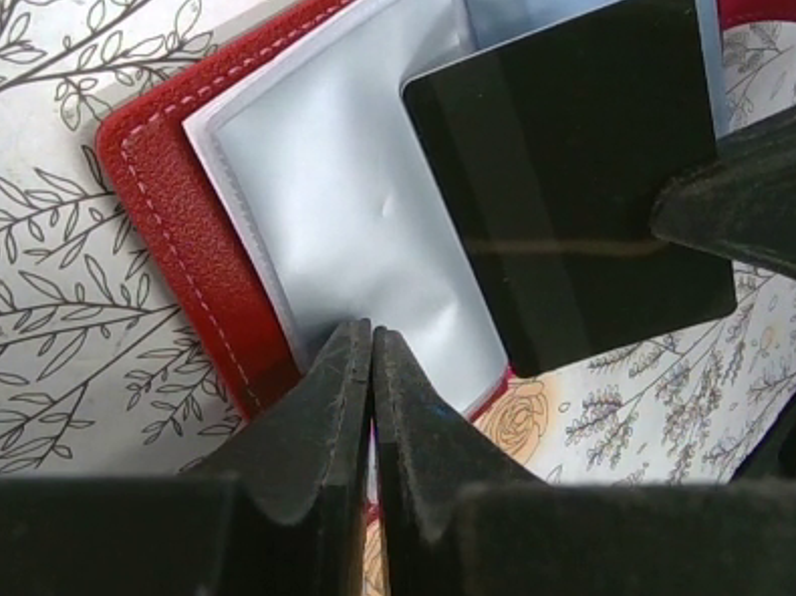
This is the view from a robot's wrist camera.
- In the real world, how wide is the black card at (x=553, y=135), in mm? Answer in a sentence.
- The physical width of the black card at (x=553, y=135) comes out to 53 mm.
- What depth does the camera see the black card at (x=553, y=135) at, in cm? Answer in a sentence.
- The distance between the lens and the black card at (x=553, y=135) is 15.3 cm.
